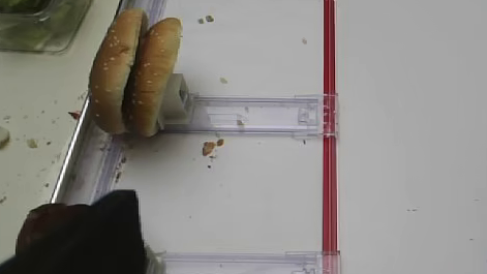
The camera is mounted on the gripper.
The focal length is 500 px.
From fingertips to the meat patties located at (41, 225), what's the distance, in millimeters? Answer: around 230mm
